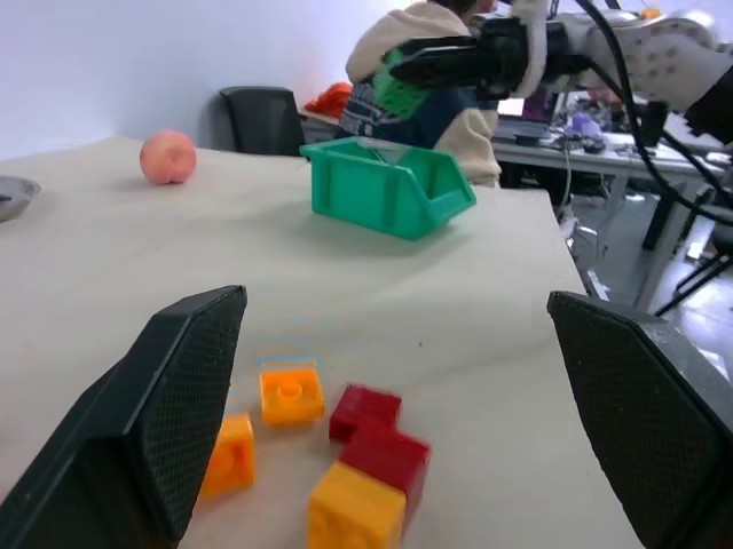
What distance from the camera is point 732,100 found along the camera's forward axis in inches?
12.68

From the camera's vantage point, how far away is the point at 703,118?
1.111ft

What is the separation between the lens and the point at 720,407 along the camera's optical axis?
5.9cm

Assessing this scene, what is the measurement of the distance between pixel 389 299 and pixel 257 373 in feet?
0.446

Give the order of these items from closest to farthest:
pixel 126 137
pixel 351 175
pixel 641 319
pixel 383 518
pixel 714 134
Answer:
pixel 641 319 < pixel 383 518 < pixel 714 134 < pixel 351 175 < pixel 126 137

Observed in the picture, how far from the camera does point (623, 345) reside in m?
0.074

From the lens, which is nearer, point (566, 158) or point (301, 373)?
point (301, 373)

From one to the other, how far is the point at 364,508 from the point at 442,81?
12.55 inches

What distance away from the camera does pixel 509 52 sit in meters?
0.342

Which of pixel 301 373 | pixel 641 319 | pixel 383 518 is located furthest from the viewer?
pixel 301 373

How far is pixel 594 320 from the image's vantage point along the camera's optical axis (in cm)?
8.3

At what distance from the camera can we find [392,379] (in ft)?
0.919

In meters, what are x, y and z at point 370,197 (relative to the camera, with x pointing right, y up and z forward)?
(0.004, 0.087, 0.500)

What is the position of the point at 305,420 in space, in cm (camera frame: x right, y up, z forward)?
(-3.2, -7.7, 23.9)

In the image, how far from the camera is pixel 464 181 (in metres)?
0.566

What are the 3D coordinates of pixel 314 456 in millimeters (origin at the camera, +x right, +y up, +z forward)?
(-25, -88, 219)

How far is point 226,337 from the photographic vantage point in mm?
90

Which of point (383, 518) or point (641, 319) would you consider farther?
point (383, 518)

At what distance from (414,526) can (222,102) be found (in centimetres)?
97.6

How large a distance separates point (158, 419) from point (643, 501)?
2.88 inches

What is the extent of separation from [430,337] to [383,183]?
0.217 m

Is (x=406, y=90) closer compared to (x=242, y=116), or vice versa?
(x=406, y=90)

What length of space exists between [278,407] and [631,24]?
37.3 centimetres
